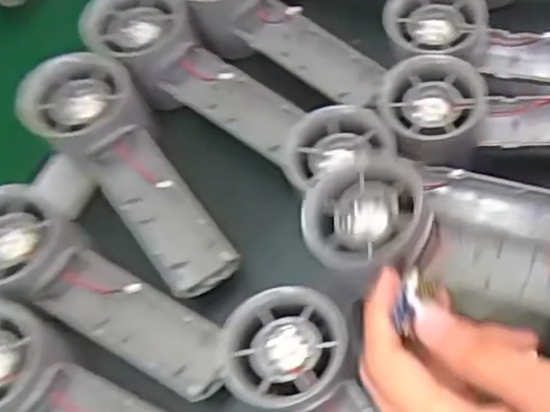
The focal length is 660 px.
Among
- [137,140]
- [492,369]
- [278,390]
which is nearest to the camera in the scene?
[492,369]

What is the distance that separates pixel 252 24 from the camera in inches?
17.32

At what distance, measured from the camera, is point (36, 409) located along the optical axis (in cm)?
35.3

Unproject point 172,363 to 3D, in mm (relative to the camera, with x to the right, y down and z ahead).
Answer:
(-50, 82, 355)

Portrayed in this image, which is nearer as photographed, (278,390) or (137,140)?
(278,390)

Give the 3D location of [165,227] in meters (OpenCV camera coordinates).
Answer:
(-0.059, 0.013, 0.399)

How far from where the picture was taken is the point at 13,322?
359 mm

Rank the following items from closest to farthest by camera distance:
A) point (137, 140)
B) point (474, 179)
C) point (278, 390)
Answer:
point (278, 390)
point (474, 179)
point (137, 140)

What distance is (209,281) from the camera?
0.372m

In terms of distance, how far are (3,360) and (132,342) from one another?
5.7cm

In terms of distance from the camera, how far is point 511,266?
283 millimetres

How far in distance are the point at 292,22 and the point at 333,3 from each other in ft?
0.245

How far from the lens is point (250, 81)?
421 millimetres

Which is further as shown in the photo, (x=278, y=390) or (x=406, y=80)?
(x=406, y=80)

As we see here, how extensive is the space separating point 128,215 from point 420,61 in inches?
7.29

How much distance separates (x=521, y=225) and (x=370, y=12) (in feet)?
0.637

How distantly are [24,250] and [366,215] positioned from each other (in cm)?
18.6

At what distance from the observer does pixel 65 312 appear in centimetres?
37.9

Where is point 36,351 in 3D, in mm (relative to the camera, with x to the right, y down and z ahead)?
(-111, 72, 350)

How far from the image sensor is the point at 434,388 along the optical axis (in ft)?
0.764

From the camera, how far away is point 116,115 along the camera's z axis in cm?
40.9

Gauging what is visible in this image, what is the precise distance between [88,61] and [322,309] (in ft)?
0.685

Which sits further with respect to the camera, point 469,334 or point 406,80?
point 406,80
